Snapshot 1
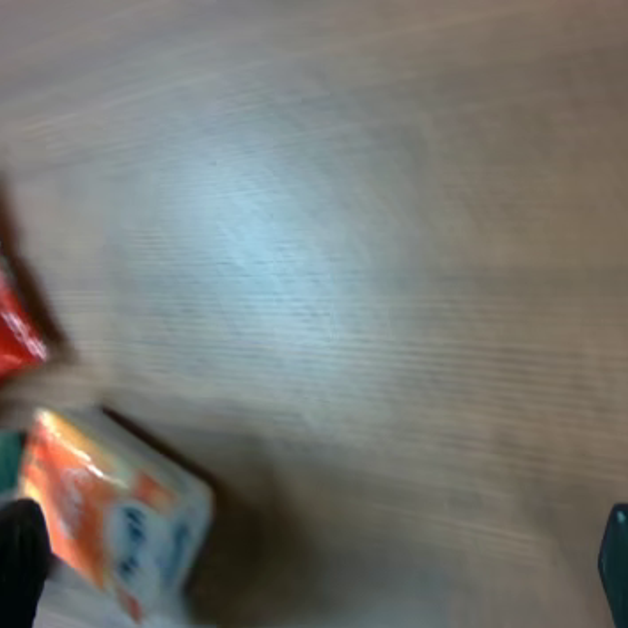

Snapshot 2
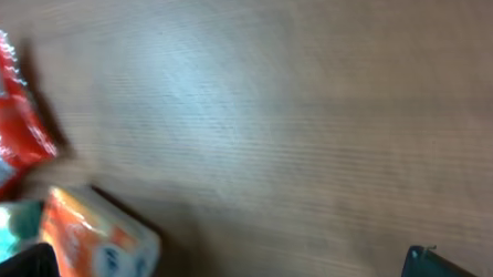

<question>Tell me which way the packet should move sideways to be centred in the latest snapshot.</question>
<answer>right</answer>
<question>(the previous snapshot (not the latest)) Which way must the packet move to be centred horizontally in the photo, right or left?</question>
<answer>right</answer>
